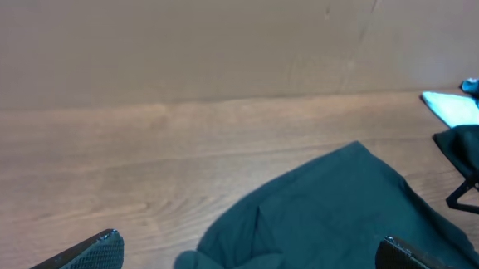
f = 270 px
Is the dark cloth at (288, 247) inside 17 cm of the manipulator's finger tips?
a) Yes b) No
b)
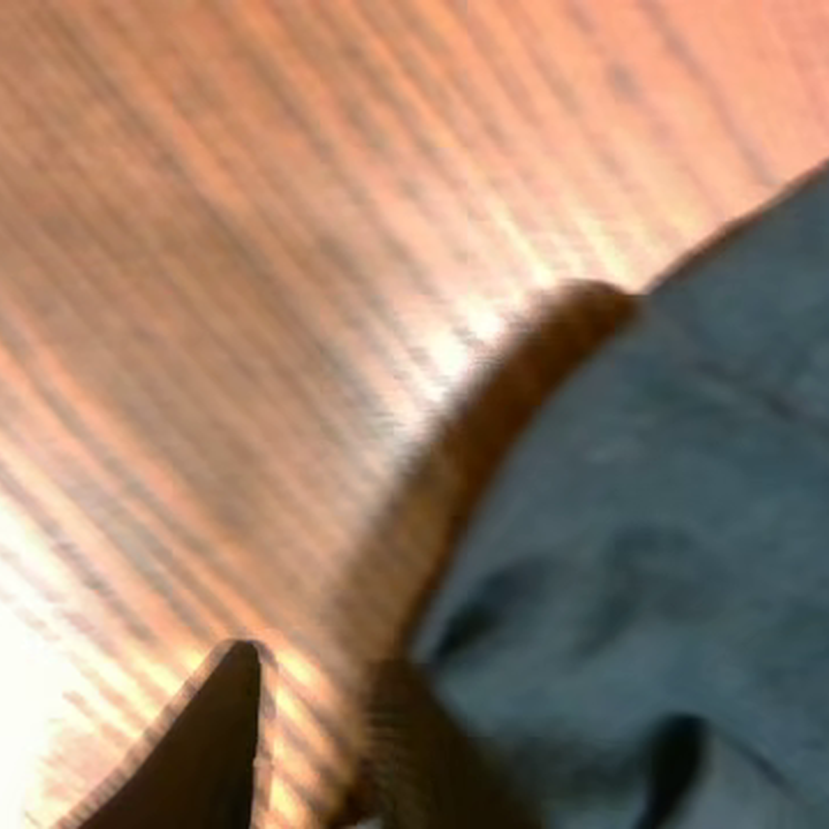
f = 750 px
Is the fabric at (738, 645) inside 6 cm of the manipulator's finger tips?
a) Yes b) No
b)
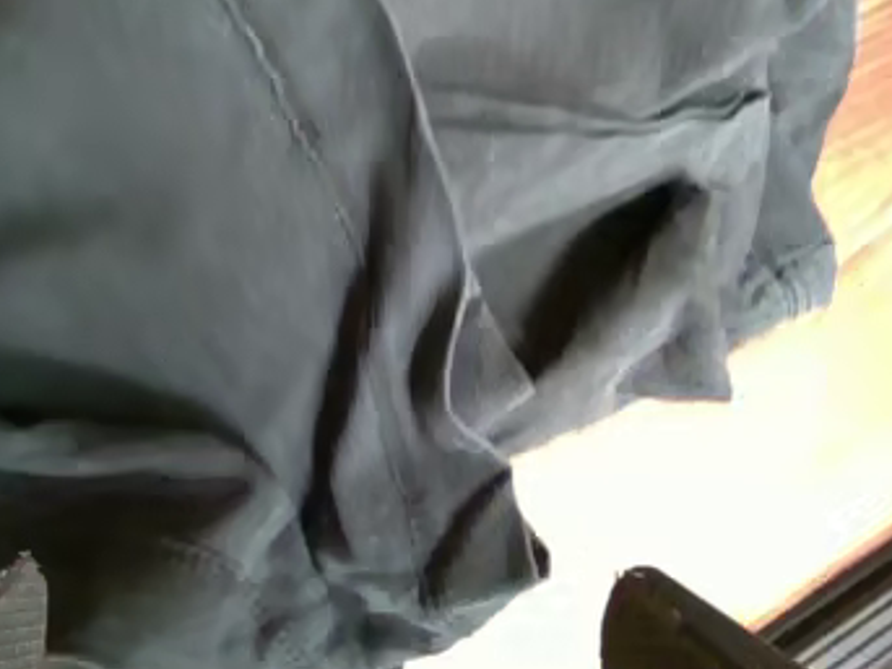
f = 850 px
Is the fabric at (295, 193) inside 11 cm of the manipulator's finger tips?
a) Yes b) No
a)
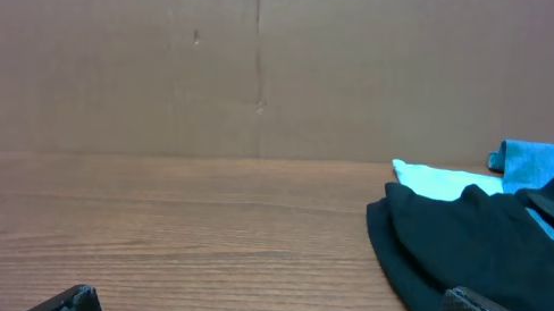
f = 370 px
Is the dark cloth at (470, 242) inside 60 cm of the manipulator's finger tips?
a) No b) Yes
b)
